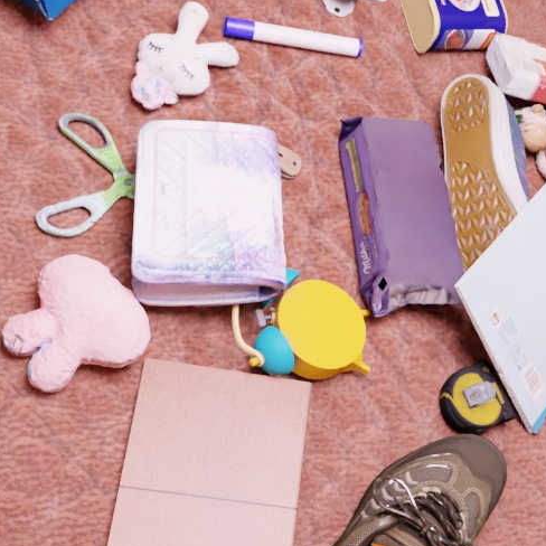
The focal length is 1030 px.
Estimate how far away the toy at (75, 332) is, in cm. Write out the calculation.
Edge pixels: (28, 382), (140, 303)
Actual size across the view ~ 11.0 cm
Size in pixels = sqrt((140 - 28)**2 + (382 - 303)**2) = 137 px
Depth = focal length * actual size / size in pixels = 1030 * 11.0 / 137 = 82.7 cm
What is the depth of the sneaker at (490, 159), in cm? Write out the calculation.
Edge pixels: (457, 77), (486, 250)
Actual size across the view ~ 17.5 cm
Size in pixels = sqrt((486 - 457)**2 + (250 - 77)**2) = 175 px
Depth = focal length * actual size / size in pixels = 1030 * 17.5 / 175 = 103.0 cm
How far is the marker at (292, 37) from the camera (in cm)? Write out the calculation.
Edge pixels: (223, 26), (363, 49)
Actual size across the view ~ 14.4 cm
Size in pixels = sqrt((363 - 223)**2 + (49 - 26)**2) = 142 px
Depth = focal length * actual size / size in pixels = 1030 * 14.4 / 142 = 104.5 cm
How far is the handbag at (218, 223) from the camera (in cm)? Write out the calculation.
Edge pixels: (208, 121), (208, 306)
Actual size across the view ~ 15.9 cm
Size in pixels = 306 - 121 = 185 px
Depth = focal length * actual size / size in pixels = 1030 * 15.9 / 185 = 88.5 cm
